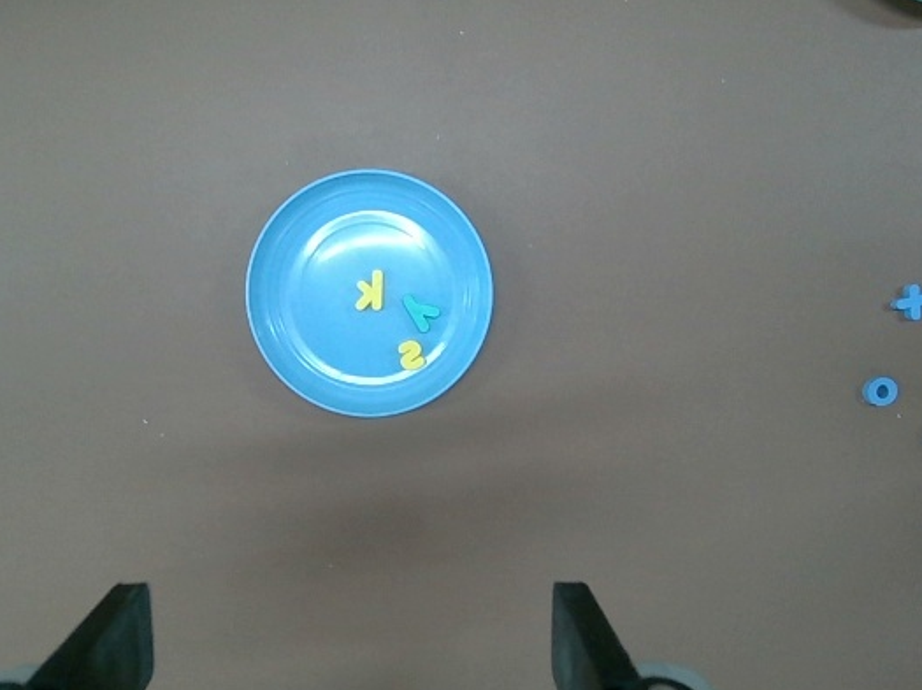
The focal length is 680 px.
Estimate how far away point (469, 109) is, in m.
0.553
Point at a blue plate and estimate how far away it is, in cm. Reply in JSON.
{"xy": [292, 334], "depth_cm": 56.0}
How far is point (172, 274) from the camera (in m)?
0.567
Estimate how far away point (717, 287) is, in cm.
56.5
